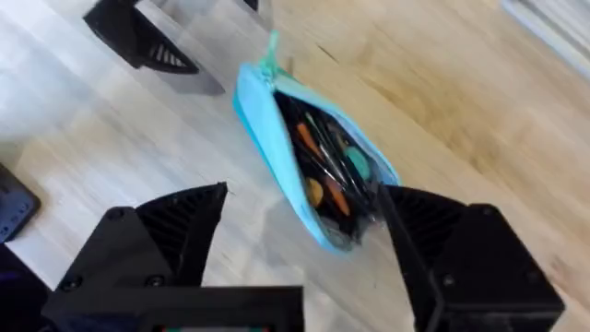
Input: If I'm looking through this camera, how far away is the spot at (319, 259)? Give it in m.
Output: It's roughly 0.405 meters from the lens.
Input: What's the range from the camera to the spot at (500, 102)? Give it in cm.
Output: That's 40.6 centimeters.
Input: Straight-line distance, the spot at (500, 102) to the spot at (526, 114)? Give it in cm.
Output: That's roughly 3.4 centimeters.
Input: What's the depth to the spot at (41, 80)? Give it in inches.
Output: The camera is 17.5 inches from the spot at (41, 80).
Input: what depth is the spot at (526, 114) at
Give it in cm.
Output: Around 40.3 centimeters.
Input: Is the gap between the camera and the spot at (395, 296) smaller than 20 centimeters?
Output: No
